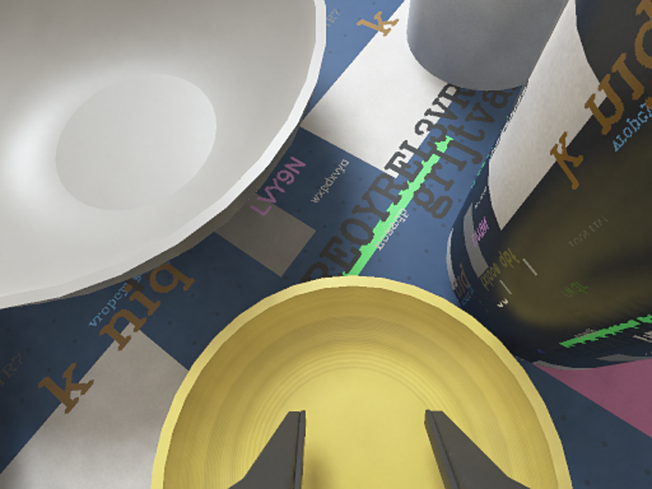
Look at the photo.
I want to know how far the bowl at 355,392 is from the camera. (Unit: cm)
12.2

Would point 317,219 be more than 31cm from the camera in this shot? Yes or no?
No

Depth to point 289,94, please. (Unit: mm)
138

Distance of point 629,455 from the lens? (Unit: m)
0.113

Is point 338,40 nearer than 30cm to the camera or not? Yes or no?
Yes

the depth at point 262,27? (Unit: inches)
6.2

